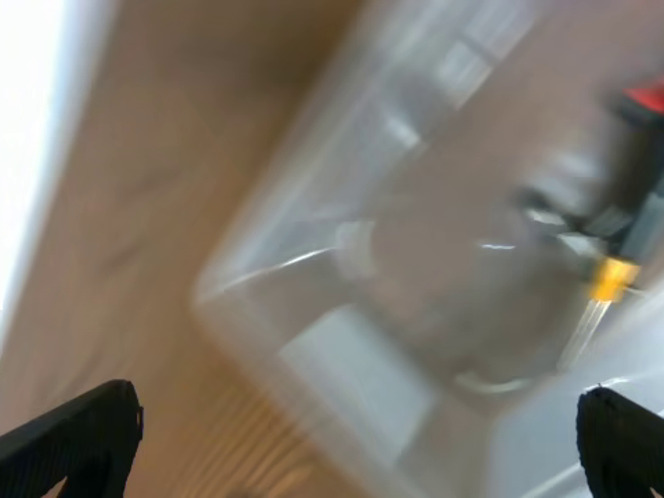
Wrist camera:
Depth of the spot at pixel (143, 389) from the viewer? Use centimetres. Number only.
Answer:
43.5
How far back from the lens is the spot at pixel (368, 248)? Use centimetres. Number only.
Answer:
30.2
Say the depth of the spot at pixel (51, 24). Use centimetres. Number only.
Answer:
33.4
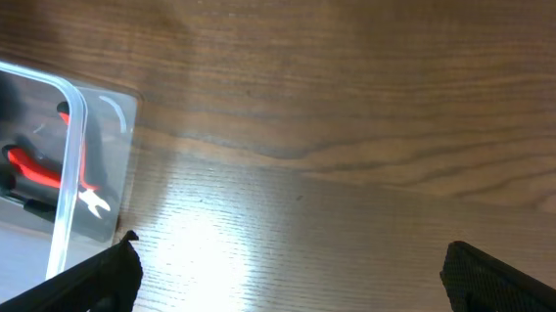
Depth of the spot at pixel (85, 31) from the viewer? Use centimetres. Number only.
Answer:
29.0
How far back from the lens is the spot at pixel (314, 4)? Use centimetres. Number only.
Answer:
27.1
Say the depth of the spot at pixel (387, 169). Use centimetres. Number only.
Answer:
28.9
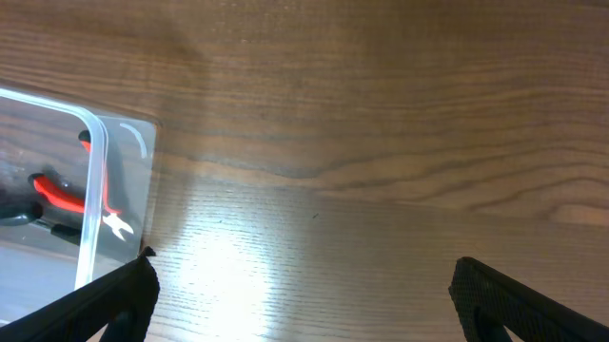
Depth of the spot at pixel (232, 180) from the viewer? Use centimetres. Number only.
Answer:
29.9
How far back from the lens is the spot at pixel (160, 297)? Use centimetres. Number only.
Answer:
32.3
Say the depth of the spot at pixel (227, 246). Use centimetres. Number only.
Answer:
31.0
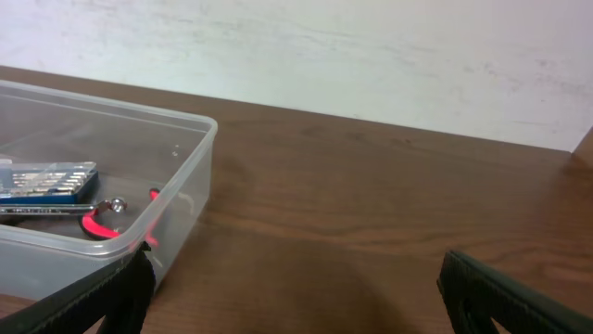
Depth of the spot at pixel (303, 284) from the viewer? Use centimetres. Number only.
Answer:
27.9
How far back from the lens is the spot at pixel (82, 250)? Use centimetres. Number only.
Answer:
17.1
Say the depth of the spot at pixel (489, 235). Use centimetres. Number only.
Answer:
36.9
